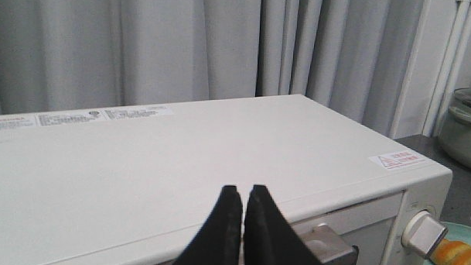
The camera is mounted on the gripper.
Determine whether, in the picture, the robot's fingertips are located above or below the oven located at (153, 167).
below
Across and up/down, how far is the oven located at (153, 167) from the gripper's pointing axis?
left: 6.3 cm, down: 6.5 cm
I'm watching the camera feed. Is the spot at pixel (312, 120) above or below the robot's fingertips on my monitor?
above
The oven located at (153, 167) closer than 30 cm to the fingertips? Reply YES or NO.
YES
